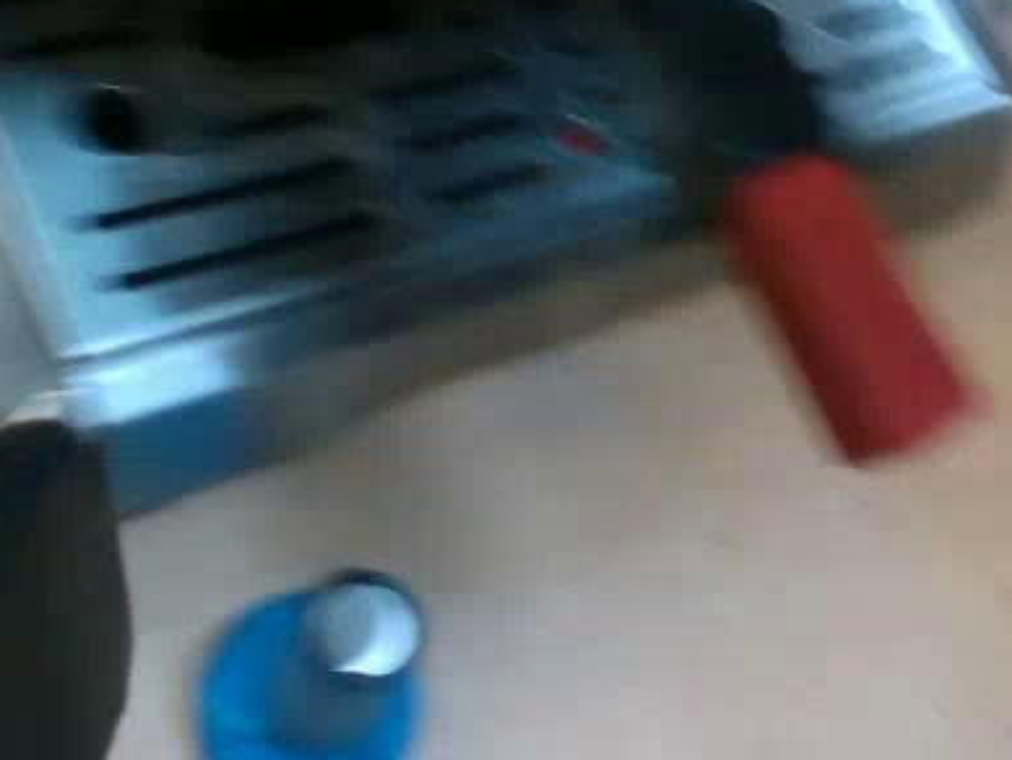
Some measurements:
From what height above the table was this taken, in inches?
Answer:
15.1 inches.
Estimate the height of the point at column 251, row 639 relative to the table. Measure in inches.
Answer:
0.8 inches.
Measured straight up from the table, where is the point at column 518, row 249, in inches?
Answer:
2.1 inches.
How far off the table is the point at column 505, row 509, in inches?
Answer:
0.0 inches.
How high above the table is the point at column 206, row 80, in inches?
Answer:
2.2 inches.
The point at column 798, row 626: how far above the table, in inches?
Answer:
0.0 inches.
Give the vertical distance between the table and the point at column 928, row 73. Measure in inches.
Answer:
2.3 inches.
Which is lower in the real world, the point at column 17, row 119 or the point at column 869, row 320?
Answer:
The point at column 17, row 119.
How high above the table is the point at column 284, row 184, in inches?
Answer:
2.2 inches.
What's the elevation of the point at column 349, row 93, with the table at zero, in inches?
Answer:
2.2 inches.
